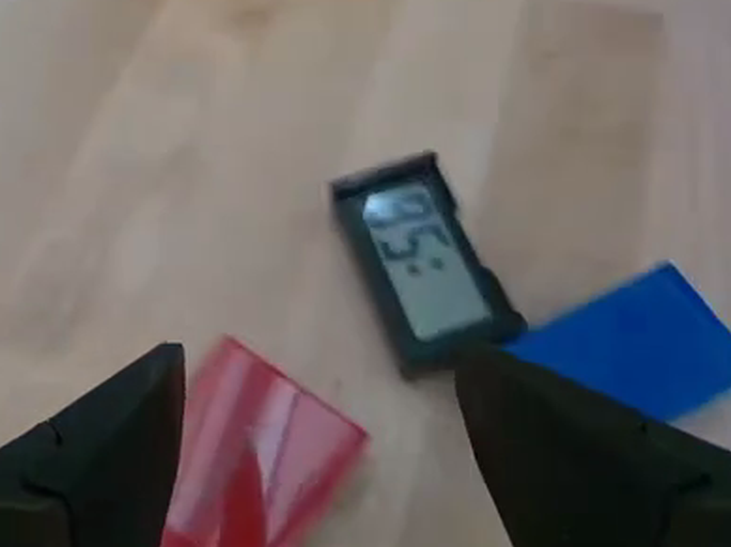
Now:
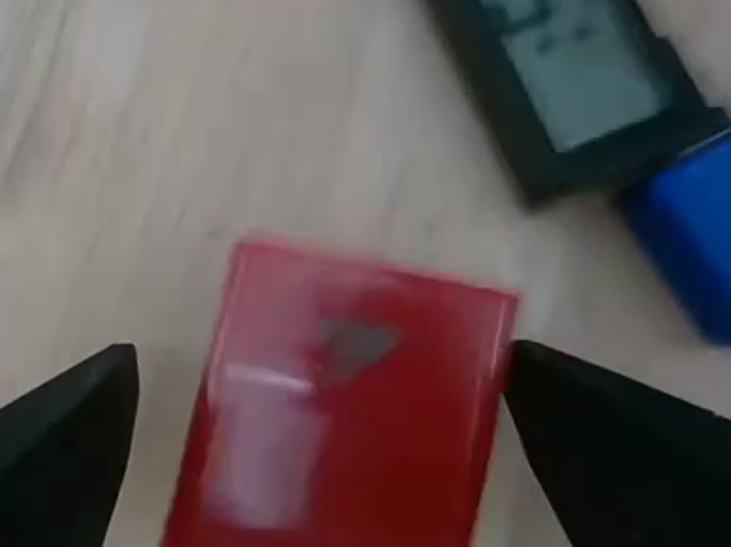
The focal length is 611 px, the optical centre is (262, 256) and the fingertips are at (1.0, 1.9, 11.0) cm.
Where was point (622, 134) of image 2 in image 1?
[459, 330]
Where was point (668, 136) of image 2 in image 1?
[487, 333]
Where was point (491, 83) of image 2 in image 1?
[379, 291]
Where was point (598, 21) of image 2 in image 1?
[447, 258]
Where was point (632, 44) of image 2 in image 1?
[467, 273]
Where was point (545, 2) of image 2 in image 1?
[415, 243]
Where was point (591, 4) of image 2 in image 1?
[443, 247]
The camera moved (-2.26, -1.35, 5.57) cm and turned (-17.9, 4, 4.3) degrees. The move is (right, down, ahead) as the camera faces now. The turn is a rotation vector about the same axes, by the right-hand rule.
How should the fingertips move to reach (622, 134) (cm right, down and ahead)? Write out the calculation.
Match in image 1: (459, 330)
Lens distortion: small
Corrected for the turn = (459, 330) rotated by (17.9, -4, -4.3) degrees = (413, 124)
Disparity in x = 413 - 622 = -209 px
Pixels from centre = 413 - 262 = 151 px
Depth = (focal length · move right - pixels from centre · move ahead) / disparity = (611 · (-2.26) - 151 · 5.57) / (-209) = (-1380.86 - 841.07) / (-209) = -2221.93 / (-209) = 10.6 cm
Right of the camera = (x - centre x) · depth / focal length = (622 - 262) · 10.6 / 611 = 6.2 cm
Down from the camera = (y - centre y) · depth / focal length = (134 - 256) · 10.6 / 611 = -2.1 cm
From the fingertips = (right, down, depth) - fingertips = (6.2, -2.1, 10.6) - (1.0, 1.9, 11.0) = (5.2, -4.0, -0.4) cm
Would closing now pinch that exact spot? no
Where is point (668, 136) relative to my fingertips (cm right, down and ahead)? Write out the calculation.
Match in image 1: (487, 333)
Lens distortion: small
Corrected for the turn = (487, 333) rotated by (17.9, -4, -4.3) degrees = (440, 125)
Disparity in x = 440 - 668 = -228 px
Pixels from centre = 440 - 262 = 178 px
Depth = (focal length · move right - pixels from centre · move ahead) / disparity = (611 · (-2.26) - 178 · 5.57) / (-228) = (-1380.86 - 991.46) / (-228) = -2372.32 / (-228) = 10.4 cm
Right of the camera = (x - centre x) · depth / focal length = (668 - 262) · 10.4 / 611 = 6.9 cm
Down from the camera = (y - centre y) · depth / focal length = (136 - 256) · 10.4 / 611 = -2.0 cm
From the fingertips = (right, down, depth) - fingertips = (6.9, -2.0, 10.4) - (1.0, 1.9, 11.0) = (5.9, -3.9, -0.6) cm
Would closing now pinch that exact spot? no
